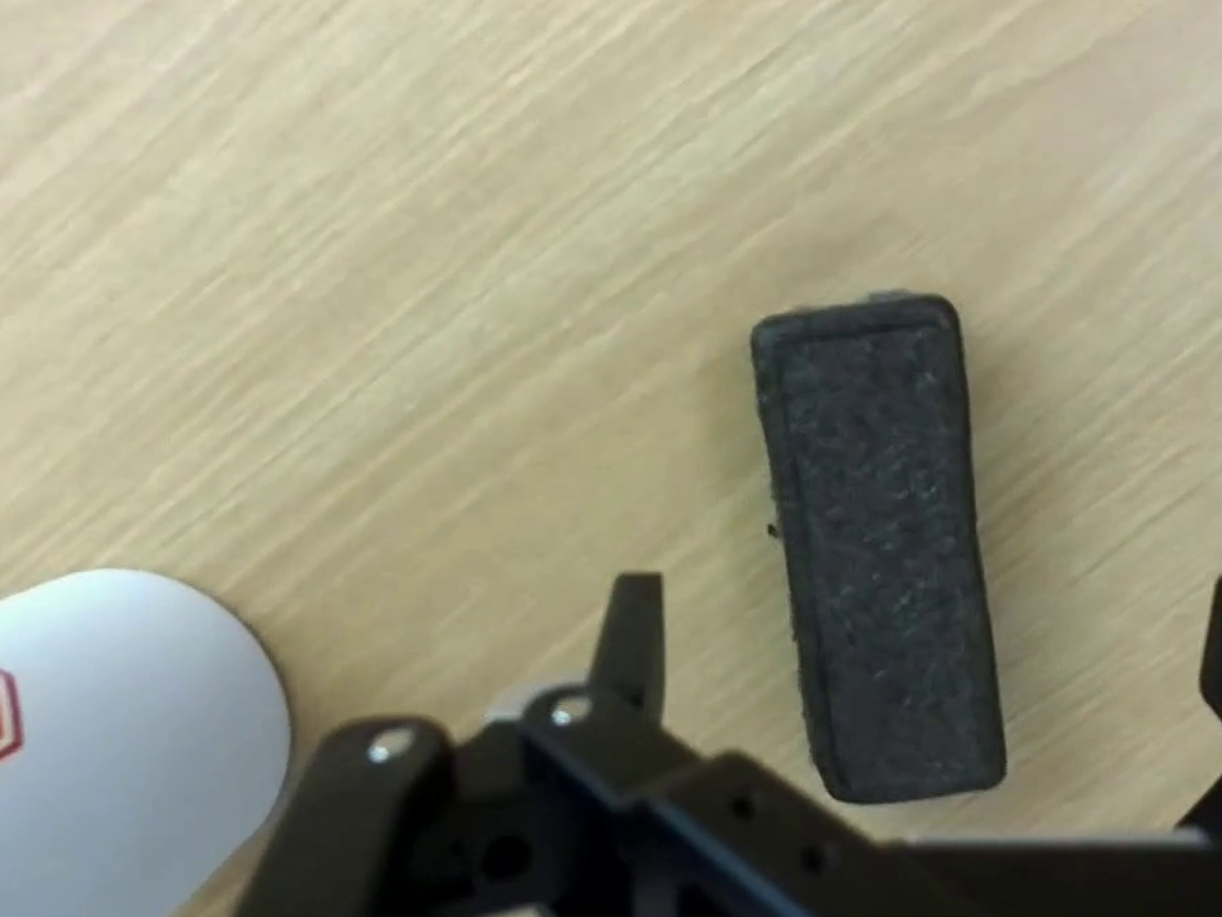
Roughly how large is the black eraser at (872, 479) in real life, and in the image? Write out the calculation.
Physical size ~ 12.4 cm
Edges: (852, 306), (910, 798)
Size in the image = sqrt((910 - 852)**2 + (798 - 306)**2) = 495 px
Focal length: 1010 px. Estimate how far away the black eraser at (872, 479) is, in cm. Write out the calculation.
Distance from the camera = focal length * physical size / size in the image = 1010 * 12.4 / 495 = 25.3 cm
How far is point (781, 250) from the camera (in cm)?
25.8
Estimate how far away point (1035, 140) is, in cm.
25.1
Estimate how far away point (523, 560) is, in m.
0.276
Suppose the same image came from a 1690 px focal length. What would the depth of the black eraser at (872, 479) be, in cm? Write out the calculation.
Distance from the camera = focal length * physical size / size in the image = 1690 * 12.4 / 495 = 42.3 cm
